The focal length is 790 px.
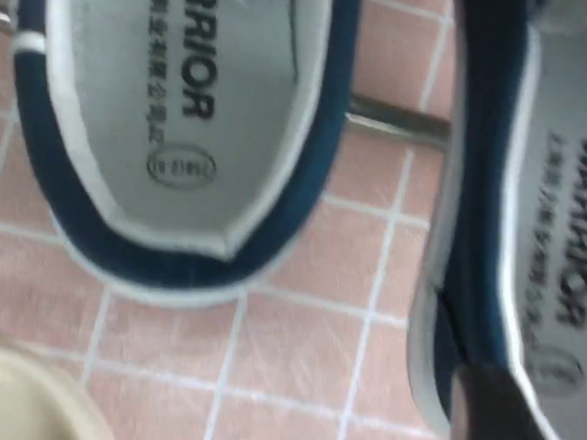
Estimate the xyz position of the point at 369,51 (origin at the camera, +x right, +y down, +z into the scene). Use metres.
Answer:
(0.029, -0.064, 0.304)

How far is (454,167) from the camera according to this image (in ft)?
0.527

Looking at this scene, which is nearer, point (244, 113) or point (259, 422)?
point (244, 113)

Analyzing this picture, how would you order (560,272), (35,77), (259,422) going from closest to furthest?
(35,77), (560,272), (259,422)

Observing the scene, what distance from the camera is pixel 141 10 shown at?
18.7 cm

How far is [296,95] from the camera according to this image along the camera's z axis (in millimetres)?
160

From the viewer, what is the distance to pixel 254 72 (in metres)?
0.190

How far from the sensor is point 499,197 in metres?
0.154

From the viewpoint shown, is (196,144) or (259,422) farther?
(259,422)

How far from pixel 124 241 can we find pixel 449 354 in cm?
7.1

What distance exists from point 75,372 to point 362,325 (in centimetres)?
10.7

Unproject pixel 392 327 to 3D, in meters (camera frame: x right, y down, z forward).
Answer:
(0.037, 0.041, 0.300)

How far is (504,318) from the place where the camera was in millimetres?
153

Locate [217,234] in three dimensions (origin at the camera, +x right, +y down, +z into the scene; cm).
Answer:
(-1.4, 0.3, 14.2)

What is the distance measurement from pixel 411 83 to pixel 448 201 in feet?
0.503

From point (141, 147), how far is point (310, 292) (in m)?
0.125

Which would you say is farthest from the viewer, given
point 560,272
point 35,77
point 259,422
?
point 259,422

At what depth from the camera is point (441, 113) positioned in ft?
1.009

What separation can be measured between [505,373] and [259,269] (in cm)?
5.0

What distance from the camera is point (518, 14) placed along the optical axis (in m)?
0.155

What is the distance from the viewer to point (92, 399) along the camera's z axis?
0.892ft

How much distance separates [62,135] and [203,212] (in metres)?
0.051
